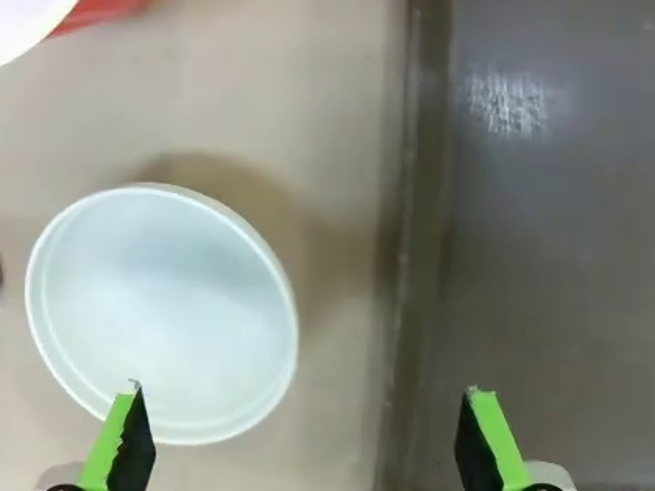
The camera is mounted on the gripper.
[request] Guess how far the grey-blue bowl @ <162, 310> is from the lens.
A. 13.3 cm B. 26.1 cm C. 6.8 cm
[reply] B
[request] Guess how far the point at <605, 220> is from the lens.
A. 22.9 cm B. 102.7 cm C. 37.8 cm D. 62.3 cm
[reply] A
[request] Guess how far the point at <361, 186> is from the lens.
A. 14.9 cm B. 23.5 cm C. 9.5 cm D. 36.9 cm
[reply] B
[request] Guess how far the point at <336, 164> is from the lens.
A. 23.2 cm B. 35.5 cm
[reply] A
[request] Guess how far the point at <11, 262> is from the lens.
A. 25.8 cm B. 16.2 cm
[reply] A
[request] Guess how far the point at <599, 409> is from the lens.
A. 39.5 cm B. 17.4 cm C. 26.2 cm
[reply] C
